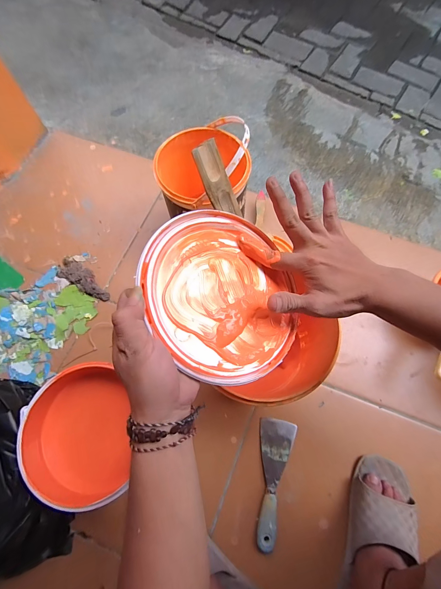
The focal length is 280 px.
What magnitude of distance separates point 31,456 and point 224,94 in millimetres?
1172

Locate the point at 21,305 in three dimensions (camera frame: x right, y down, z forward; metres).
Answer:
(-0.432, 0.027, 0.623)

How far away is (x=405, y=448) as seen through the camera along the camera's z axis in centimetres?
51.1

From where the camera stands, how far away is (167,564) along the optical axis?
22.1 cm

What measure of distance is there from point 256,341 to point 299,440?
1.148 ft

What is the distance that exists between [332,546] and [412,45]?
6.078 feet

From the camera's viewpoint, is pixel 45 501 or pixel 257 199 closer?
pixel 45 501

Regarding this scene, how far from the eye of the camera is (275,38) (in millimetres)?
1330

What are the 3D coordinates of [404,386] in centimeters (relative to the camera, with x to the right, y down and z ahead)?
(37.8, 18.9, 55.8)

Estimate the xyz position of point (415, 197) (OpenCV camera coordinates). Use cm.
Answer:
(53.4, -26.2, 77.0)

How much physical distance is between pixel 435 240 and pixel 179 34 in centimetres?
144.2

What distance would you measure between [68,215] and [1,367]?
1.252 feet

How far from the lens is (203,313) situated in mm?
273

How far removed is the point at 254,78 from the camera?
111.7 centimetres

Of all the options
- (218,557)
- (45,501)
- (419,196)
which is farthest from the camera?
(419,196)

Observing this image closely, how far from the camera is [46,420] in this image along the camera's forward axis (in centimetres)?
39.6

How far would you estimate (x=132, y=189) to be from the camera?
75.3 cm

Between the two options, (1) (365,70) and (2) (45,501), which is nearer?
(2) (45,501)

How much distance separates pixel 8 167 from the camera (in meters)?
0.756

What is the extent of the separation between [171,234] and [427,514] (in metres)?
0.640

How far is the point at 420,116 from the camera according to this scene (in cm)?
113.5

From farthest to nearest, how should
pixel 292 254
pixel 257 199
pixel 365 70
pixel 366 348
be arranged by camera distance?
pixel 365 70, pixel 257 199, pixel 366 348, pixel 292 254

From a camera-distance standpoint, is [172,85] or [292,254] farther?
[172,85]
